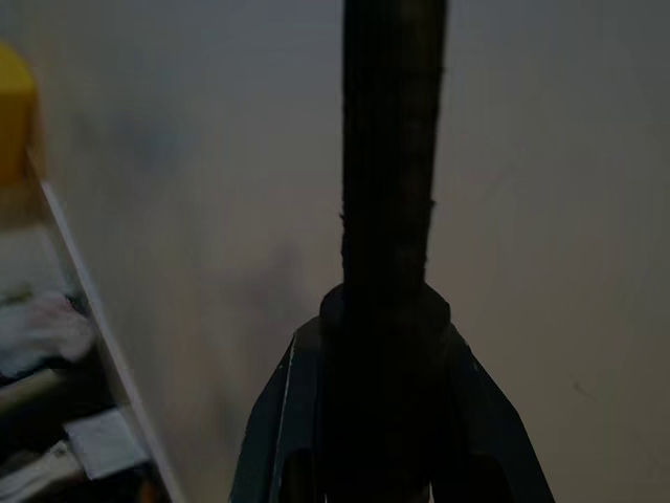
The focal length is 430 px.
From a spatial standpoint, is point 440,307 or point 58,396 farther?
point 58,396

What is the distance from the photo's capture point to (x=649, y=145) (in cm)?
19.7

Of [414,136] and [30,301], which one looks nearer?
[414,136]

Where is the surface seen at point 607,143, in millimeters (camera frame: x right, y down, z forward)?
(135, -50, 209)

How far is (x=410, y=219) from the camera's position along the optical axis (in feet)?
0.21

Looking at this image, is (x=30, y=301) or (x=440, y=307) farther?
(x=30, y=301)

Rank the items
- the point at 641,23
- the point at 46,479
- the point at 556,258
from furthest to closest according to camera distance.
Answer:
the point at 46,479 → the point at 556,258 → the point at 641,23

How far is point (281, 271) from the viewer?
40.4 cm

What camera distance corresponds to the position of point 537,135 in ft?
0.76

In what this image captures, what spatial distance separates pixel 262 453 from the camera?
0.06 m

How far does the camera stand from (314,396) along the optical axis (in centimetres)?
7.1

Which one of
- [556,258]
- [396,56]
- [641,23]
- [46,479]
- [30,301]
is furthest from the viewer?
[30,301]

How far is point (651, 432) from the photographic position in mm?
215

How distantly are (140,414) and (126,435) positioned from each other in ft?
0.19

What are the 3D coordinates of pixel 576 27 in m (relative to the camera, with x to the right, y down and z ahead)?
(0.119, -0.107, 0.209)

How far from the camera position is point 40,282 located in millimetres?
893

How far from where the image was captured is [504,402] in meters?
0.07

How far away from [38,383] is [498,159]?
33.37 inches

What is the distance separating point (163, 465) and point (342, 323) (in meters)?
0.78

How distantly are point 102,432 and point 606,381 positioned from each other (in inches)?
32.23

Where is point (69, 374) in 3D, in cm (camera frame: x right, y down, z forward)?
(-50.7, 24.9, 80.9)

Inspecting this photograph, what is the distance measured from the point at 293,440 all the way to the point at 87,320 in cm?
93.8
